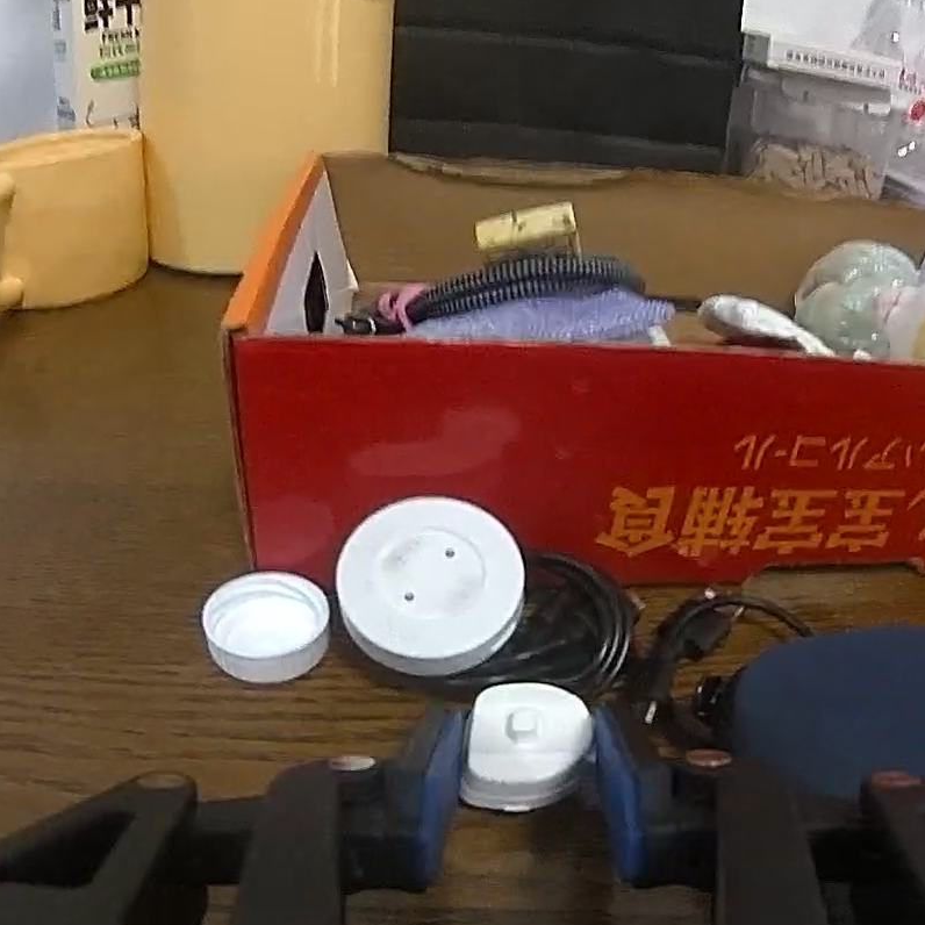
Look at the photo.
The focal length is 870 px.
Q1. If some code reports x(the navy pouch) > x(the small white knobbed cap at (526, 743)) for this photo, which way across the image, right or left, does its x-axis run?
A1. right

Q2. With depth measured from the camera, does `depth(the yellow mug) < depth(the small white knobbed cap at (526, 743))` hold?
A2. no

Q3. If this image were projected onto a thin translucent screen, which side of the white bottle cap at (265, 626) would the white round disc seem to be on, right or left, to someone standing beside the projector?
A3. right

Q4. Consider two claims. First: the yellow mug is farther from the lens than the white bottle cap at (265, 626). Second: the white bottle cap at (265, 626) is farther from the lens than the yellow mug. Which one is wrong, the first claim or the second claim?
A4. the second claim

Q5. Reading the picture as a north-up map, is the white bottle cap at (265, 626) further south than the yellow mug?
A5. yes

Q6. A rangefinder aimed at the yellow thermos jug accidentally measured the white bottle cap at (265, 626) instead. Is the resulting reading for the yellow thermos jug too high or too low?
A6. too low

